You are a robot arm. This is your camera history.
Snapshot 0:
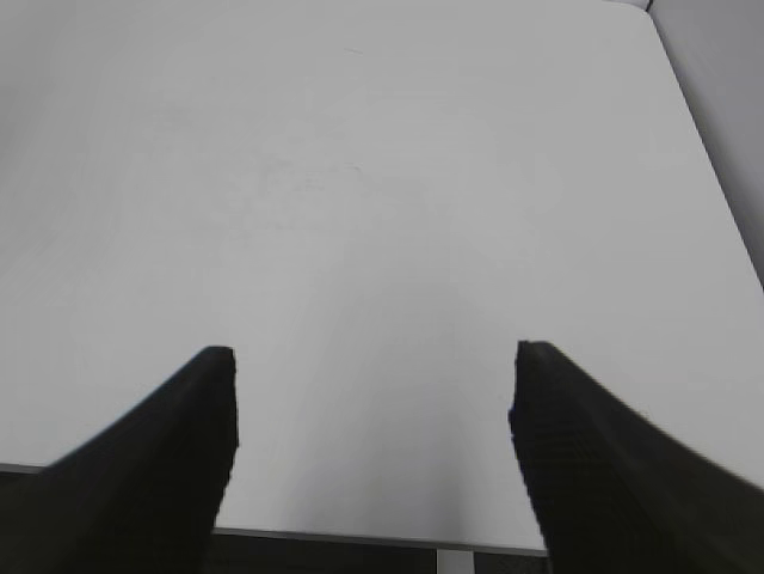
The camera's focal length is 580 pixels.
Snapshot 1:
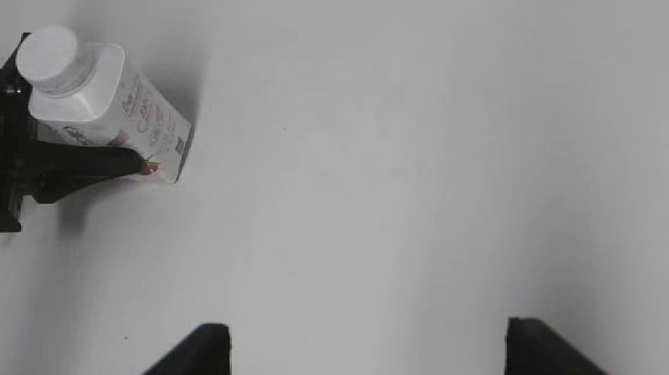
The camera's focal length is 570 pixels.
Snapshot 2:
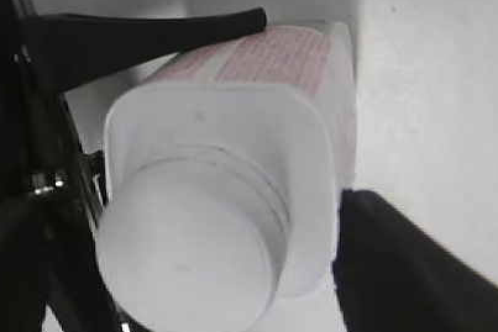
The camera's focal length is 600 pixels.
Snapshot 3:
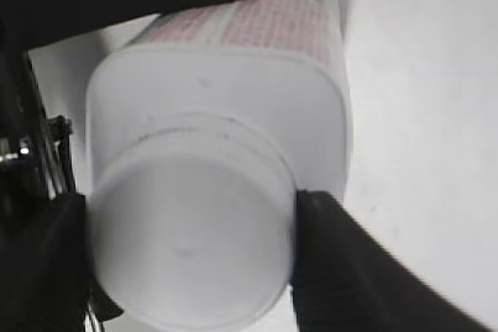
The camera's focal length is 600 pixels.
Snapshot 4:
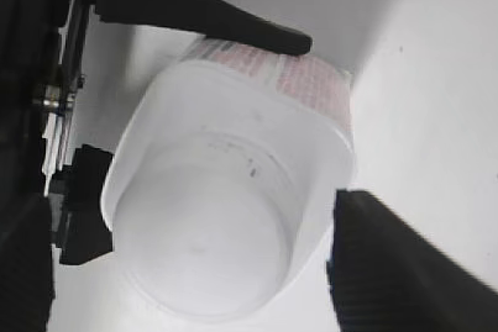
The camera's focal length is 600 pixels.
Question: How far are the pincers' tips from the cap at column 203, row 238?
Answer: 0.3 cm

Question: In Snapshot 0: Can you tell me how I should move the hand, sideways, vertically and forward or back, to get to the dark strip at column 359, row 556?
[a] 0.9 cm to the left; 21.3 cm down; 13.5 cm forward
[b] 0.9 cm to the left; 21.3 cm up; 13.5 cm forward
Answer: [a]

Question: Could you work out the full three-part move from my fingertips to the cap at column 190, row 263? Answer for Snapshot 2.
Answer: 0.1 cm to the left; 0.0 cm down; 0.8 cm back

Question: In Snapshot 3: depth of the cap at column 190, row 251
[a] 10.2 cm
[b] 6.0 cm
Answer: [a]

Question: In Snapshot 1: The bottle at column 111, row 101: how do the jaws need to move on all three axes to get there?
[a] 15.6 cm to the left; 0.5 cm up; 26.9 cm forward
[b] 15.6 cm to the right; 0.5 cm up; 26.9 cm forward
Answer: [a]

